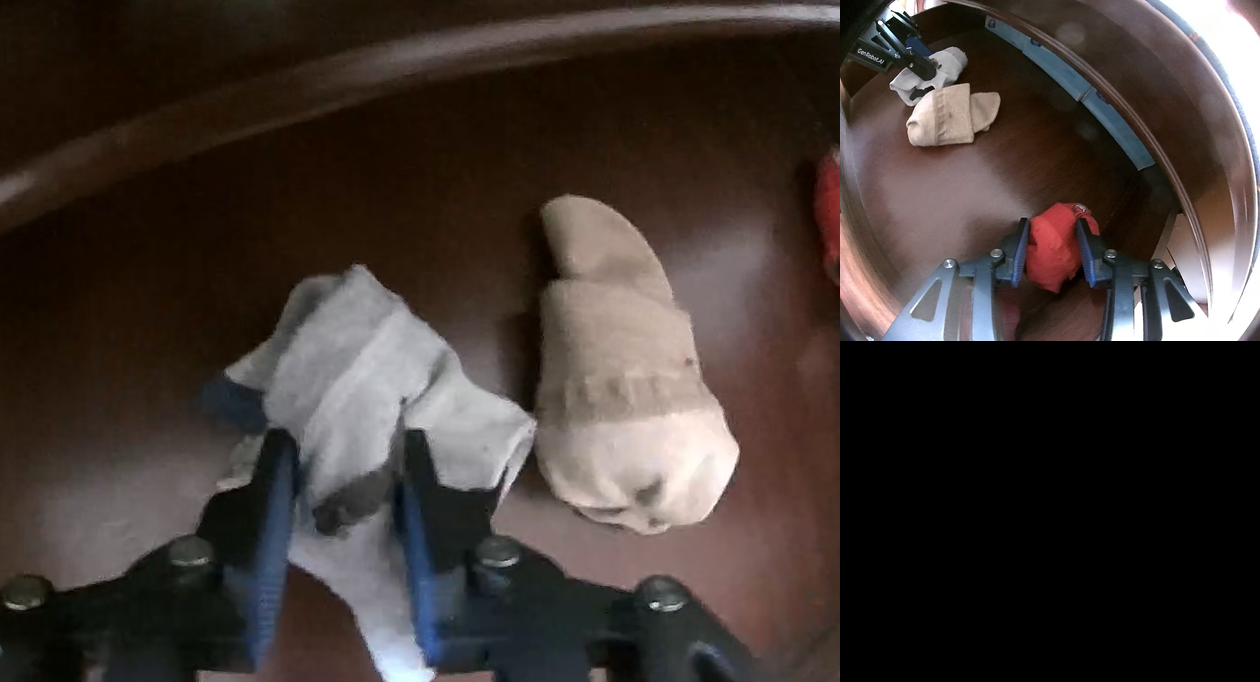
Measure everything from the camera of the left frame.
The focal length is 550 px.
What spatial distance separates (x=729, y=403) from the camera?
0.515 feet

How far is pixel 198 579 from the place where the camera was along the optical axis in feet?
0.23

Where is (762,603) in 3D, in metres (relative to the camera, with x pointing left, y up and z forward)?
(-0.119, -0.089, 0.145)

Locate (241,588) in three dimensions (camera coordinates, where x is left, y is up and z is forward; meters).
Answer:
(0.024, -0.036, 0.070)

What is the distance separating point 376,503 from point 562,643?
0.05 meters

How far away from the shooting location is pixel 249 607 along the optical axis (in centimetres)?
6.7

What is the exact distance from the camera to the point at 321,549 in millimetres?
108

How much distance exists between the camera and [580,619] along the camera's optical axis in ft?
0.22

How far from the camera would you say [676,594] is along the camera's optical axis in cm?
7.0

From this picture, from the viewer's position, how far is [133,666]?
5.1 cm

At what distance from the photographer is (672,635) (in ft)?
0.20

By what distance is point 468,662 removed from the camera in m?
0.07

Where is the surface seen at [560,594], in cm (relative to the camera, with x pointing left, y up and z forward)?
(-2.1, -3.7, 7.3)

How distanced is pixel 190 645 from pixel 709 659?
6.8cm

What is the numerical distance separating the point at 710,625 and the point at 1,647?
9.6 centimetres
